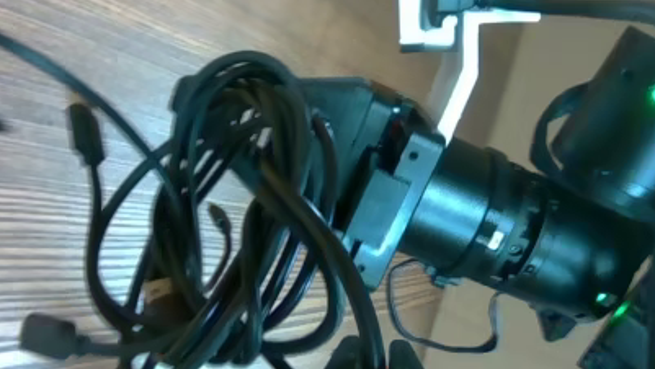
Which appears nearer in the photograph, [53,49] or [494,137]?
[53,49]

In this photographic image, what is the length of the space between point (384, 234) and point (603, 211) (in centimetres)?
10.2

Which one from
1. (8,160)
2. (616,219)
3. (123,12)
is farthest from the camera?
(123,12)

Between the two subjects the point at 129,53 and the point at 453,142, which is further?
the point at 129,53

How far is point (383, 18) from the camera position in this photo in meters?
0.60

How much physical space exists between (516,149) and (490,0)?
0.72 metres

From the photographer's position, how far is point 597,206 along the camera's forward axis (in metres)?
0.22

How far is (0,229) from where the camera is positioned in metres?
0.37

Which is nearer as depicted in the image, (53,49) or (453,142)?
(453,142)

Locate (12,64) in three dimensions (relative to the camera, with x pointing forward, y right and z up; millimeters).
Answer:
(351, -197, 76)

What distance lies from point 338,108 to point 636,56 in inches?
4.41

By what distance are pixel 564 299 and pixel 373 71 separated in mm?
439

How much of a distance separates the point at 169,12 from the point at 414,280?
0.57 meters

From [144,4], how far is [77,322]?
0.818 ft

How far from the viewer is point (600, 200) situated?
0.659 ft

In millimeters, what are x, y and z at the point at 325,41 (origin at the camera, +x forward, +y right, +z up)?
(549, 0, 148)

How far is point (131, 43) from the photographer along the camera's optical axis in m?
0.40

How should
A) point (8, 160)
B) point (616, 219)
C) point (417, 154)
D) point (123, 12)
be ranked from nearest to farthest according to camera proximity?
point (417, 154)
point (616, 219)
point (8, 160)
point (123, 12)

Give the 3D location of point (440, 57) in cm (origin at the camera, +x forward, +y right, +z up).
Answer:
(71.9, 15.7, 17.5)

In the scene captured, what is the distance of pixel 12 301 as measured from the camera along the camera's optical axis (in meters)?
0.39

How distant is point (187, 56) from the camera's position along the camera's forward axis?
0.44 m

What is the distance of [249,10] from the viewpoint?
1.540ft

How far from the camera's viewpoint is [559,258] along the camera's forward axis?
215 mm
